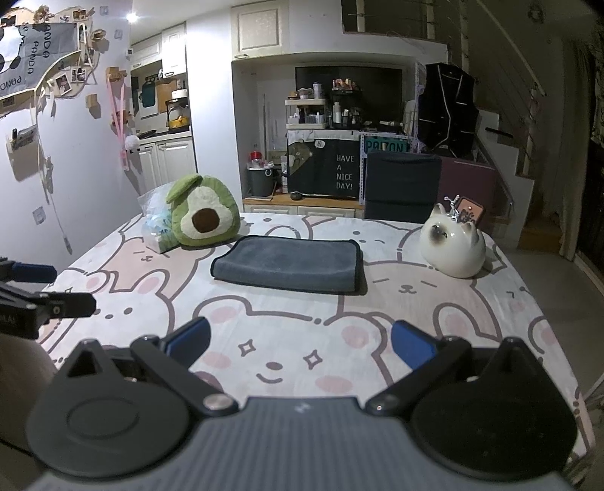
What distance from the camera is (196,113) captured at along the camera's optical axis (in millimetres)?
2105

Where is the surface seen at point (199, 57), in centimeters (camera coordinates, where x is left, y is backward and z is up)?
(86.8, -182.0, 167.5)

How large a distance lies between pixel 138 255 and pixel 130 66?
1066 mm

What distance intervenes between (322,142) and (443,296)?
6.401ft

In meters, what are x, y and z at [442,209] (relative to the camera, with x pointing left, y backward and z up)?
(-0.324, -0.581, 0.109)

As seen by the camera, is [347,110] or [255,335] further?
[347,110]

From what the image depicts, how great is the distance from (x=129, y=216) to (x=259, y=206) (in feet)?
4.48

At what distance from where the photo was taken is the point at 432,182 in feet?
4.17

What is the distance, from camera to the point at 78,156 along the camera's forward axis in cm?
84.3

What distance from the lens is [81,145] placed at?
0.84m

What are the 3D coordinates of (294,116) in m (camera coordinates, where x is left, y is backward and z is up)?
(0.060, -2.125, 1.153)

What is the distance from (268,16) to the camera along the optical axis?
155.6cm

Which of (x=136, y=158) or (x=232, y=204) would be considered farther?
(x=136, y=158)

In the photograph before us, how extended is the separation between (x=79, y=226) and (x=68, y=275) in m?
0.48

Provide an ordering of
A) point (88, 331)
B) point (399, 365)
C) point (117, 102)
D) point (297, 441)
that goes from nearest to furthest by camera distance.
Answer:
point (297, 441) → point (399, 365) → point (88, 331) → point (117, 102)

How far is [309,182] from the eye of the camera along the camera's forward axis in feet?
7.77

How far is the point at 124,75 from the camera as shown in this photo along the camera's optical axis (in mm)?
915

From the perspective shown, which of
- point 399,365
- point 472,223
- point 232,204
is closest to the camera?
point 399,365

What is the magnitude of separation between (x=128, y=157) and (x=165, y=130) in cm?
176.6

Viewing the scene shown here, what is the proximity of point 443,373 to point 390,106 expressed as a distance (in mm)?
2612

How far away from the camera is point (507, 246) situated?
83.64 inches

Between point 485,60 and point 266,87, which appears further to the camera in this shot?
point 266,87

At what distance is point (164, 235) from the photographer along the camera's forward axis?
0.65 metres
